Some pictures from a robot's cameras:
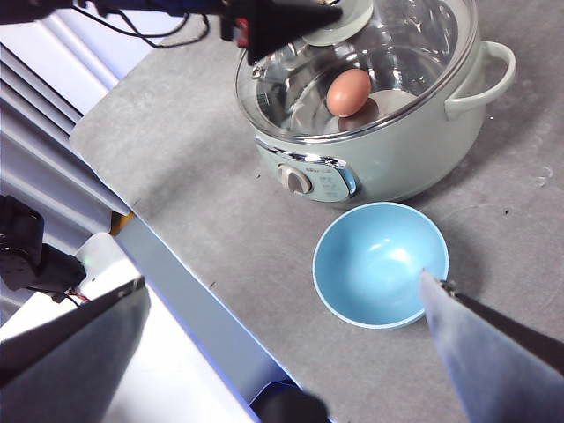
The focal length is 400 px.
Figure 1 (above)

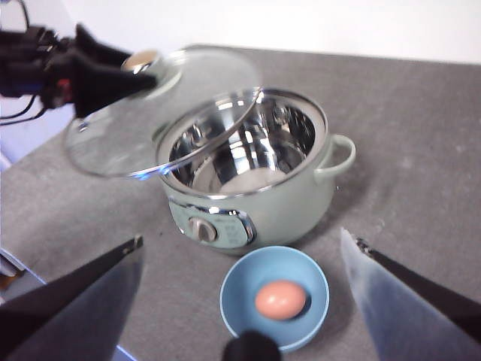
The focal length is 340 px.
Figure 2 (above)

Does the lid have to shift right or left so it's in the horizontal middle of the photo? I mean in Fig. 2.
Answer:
right
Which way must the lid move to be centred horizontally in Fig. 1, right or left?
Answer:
left
